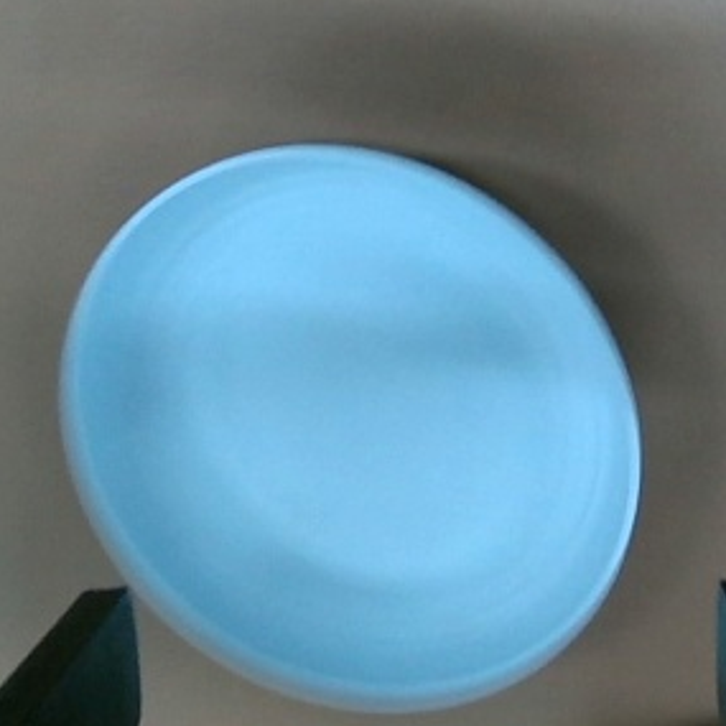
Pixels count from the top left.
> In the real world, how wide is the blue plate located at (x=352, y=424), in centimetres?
20 centimetres
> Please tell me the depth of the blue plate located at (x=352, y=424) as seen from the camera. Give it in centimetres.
36 centimetres
